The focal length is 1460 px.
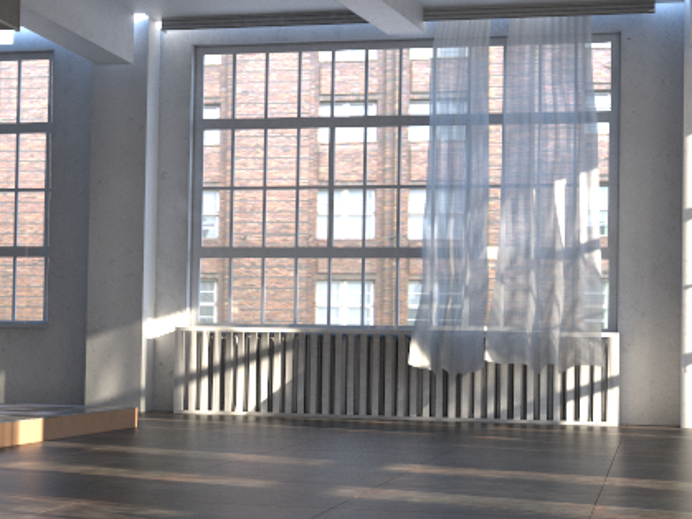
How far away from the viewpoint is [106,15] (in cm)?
1389

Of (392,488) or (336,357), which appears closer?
(392,488)

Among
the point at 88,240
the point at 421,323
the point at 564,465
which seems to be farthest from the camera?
the point at 88,240

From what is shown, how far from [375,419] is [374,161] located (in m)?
2.55

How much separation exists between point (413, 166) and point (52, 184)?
3.83 meters

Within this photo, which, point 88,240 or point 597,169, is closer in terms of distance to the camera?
point 597,169

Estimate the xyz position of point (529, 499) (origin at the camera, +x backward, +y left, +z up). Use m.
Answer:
(-6.87, -0.86, -1.13)

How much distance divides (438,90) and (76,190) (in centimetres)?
393

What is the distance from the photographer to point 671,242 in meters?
13.9

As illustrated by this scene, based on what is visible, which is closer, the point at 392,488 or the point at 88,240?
the point at 392,488

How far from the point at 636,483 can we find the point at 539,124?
668 centimetres

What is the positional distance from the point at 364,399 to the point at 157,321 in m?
2.38

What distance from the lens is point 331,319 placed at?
1451 cm

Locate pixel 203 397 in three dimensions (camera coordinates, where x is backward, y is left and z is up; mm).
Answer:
(-14406, 1406, -1366)

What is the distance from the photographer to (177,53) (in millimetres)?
15043

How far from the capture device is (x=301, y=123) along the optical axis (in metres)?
14.7

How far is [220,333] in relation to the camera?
1450cm

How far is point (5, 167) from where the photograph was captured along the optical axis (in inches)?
604

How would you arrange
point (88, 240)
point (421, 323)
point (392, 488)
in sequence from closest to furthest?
point (392, 488) < point (421, 323) < point (88, 240)

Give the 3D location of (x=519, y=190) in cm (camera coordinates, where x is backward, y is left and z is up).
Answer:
(-1394, -164, 65)

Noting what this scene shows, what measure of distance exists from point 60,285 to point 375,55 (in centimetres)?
403

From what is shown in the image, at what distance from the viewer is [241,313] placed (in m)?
14.7

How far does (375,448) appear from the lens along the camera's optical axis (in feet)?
32.9
